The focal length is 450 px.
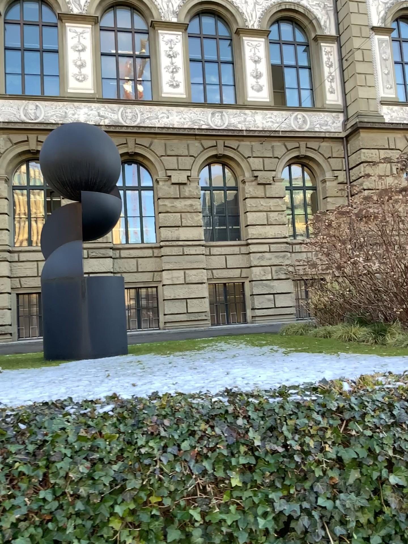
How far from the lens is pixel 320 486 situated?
2.14 m

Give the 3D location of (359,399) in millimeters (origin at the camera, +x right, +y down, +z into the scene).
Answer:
(858, 733, 2477)

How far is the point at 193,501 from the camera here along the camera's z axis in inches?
80.5

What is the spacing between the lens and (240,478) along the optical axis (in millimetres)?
2082

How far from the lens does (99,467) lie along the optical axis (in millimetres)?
1979

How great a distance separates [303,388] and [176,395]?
0.75 meters

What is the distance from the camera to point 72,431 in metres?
2.08

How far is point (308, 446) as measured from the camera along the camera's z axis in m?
2.22

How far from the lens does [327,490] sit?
2137mm

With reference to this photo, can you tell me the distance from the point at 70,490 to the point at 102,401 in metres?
0.56

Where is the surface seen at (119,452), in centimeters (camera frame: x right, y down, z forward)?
(-38, 84, 203)

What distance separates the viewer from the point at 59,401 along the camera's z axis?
246 centimetres

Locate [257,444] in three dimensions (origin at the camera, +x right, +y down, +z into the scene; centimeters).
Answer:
(26, 84, 214)

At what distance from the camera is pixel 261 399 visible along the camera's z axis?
2.41m

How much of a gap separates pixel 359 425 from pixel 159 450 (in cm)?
105
